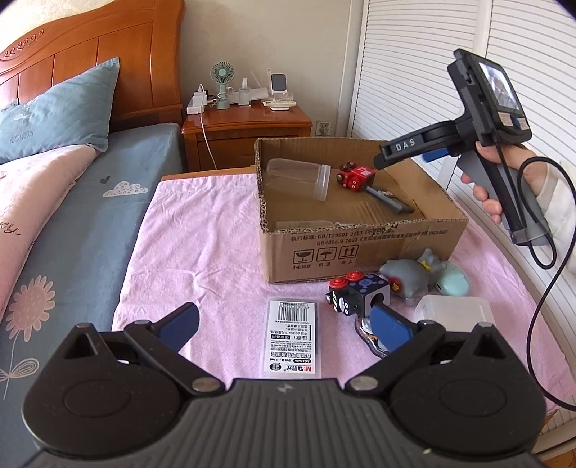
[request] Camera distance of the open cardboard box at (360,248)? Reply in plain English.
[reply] The z-distance from the camera to the open cardboard box at (360,248) is 27.6 cm.
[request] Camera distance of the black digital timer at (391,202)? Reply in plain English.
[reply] The z-distance from the camera to the black digital timer at (391,202) is 37.6 cm.
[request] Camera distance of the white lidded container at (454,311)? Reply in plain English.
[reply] The z-distance from the camera to the white lidded container at (454,311) is 22.2 cm.
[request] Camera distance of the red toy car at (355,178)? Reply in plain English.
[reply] The z-distance from the camera to the red toy car at (355,178) is 40.7 cm.
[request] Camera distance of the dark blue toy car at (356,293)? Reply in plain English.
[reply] The z-distance from the camera to the dark blue toy car at (356,293) is 24.6 cm.
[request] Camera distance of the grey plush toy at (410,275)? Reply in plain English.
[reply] The z-distance from the camera to the grey plush toy at (410,275) is 26.0 cm.
